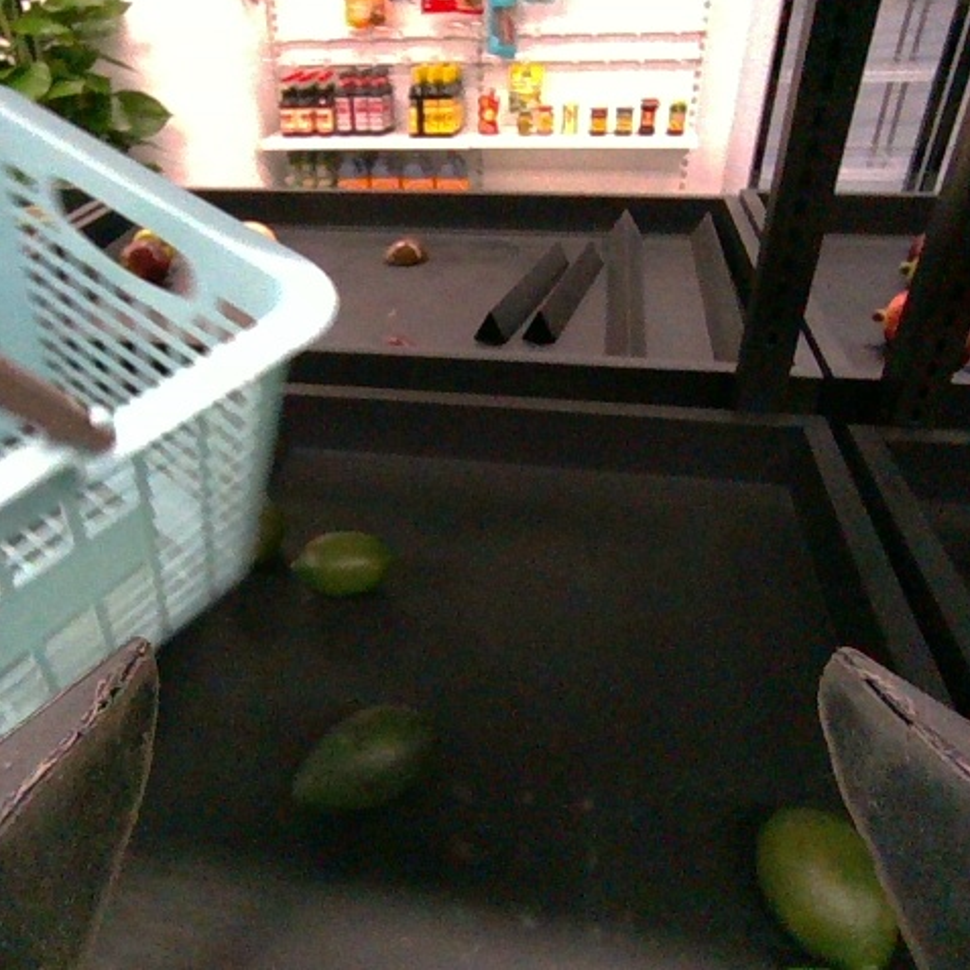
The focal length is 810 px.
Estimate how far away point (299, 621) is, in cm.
69.0
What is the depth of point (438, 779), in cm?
55.7
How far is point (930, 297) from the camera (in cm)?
74.9
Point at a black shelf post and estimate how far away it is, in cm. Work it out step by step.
Location: (798, 198)
Opposite edges: (773, 192), (828, 205)
Size in pixels = √((828 - 773)² + (205 - 192)²) = 57 px
Real size ≈ 4.9 cm
Depth = focal length · real size / size in pixels = 810 · 4.9 / 57 = 69.6 cm
